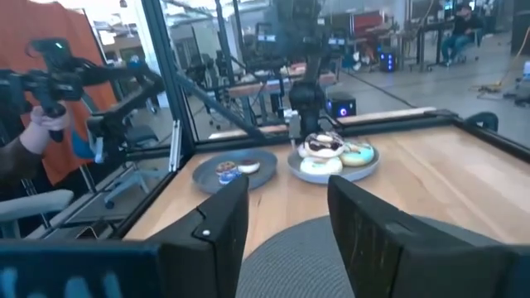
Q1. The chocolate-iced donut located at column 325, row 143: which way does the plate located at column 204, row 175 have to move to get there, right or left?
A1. Right.

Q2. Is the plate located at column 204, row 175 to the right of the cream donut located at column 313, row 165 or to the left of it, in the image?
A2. Left.

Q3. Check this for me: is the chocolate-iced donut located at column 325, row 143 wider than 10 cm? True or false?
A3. False.

